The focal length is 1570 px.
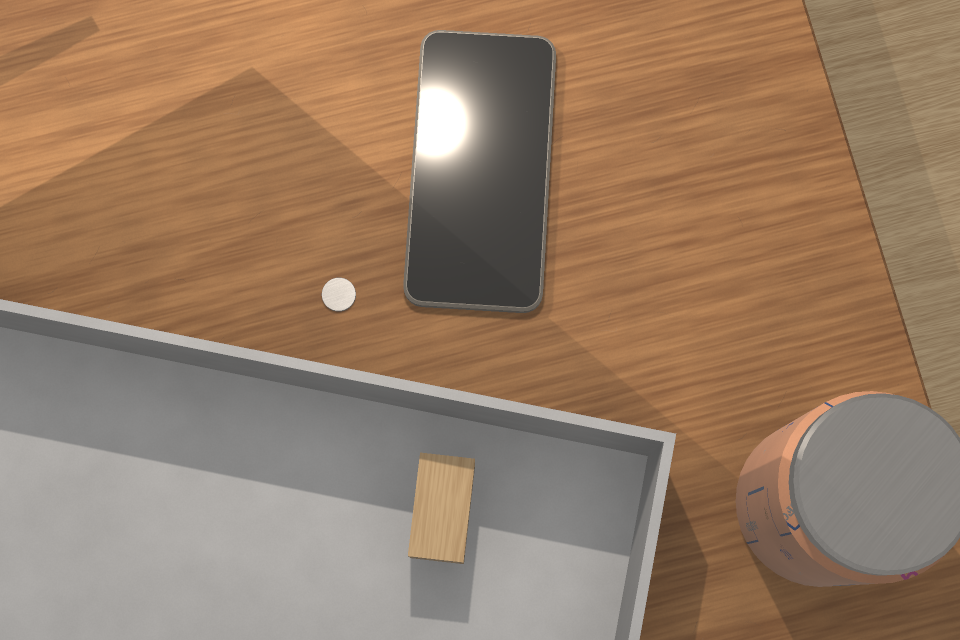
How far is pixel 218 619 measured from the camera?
0.807 meters

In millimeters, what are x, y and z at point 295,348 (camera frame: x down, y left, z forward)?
(15, 98, 835)

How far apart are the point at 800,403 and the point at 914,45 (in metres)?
0.986

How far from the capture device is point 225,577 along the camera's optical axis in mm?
811

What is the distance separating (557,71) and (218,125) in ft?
0.618

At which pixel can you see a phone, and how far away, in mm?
(480, 172), 844 mm

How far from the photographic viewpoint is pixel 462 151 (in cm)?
84.6

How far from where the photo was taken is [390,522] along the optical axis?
32.12 inches

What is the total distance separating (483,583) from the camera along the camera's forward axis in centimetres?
81.0

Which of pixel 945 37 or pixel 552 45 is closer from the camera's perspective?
pixel 552 45

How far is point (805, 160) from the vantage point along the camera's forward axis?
33.64 inches

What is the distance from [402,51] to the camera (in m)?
0.865

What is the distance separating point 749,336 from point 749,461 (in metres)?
0.072

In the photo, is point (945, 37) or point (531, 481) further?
point (945, 37)

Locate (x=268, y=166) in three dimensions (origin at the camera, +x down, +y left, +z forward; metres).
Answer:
(-0.084, 0.115, 0.853)

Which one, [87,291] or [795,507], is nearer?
[795,507]

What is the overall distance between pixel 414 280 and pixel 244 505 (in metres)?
0.148

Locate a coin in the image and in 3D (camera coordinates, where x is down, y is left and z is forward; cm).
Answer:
(338,294), at (-1.4, 7.6, 83.9)

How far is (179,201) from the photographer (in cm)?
85.0
